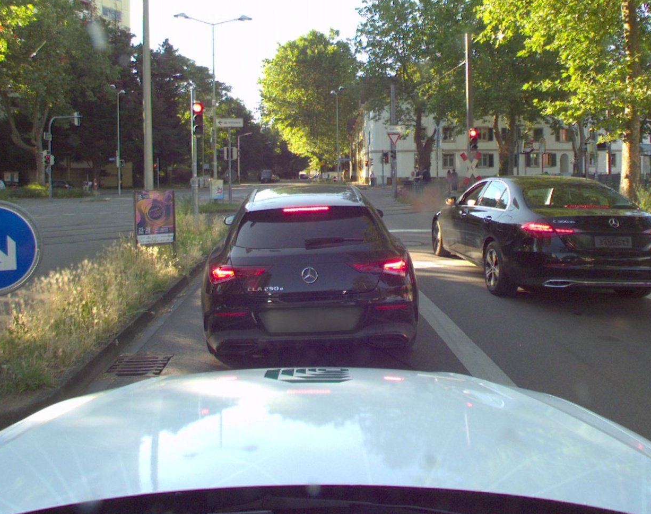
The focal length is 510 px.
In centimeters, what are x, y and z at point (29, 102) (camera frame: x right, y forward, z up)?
(-2401, 3903, 1222)

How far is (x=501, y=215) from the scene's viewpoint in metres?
6.16

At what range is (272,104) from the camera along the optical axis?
64.1 m

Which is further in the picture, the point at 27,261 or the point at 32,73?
the point at 32,73

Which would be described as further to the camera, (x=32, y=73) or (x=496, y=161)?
(x=496, y=161)

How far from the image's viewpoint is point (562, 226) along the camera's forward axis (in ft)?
18.2

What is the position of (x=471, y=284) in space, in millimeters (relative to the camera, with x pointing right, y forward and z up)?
(1908, 7042, -324)

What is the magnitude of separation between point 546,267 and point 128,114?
53.7 meters

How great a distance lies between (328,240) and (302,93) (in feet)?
210

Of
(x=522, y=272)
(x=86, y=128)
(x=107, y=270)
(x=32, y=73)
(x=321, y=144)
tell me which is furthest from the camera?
(x=321, y=144)

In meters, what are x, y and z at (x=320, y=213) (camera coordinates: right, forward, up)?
(-0.05, 4.21, 0.36)

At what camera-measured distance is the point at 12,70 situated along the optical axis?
131ft

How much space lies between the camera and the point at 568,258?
5.48 m

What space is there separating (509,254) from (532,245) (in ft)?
1.07

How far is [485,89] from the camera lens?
32.7m

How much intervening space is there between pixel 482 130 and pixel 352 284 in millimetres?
58776

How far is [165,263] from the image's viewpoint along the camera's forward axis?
6.94 metres

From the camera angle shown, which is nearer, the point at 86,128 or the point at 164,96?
the point at 86,128

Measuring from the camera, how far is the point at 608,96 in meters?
14.1

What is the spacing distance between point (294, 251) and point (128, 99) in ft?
185

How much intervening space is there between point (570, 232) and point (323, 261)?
3.16 meters

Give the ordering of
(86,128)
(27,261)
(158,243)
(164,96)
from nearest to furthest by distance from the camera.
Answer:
(27,261)
(158,243)
(86,128)
(164,96)

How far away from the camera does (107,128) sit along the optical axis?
51.2 m
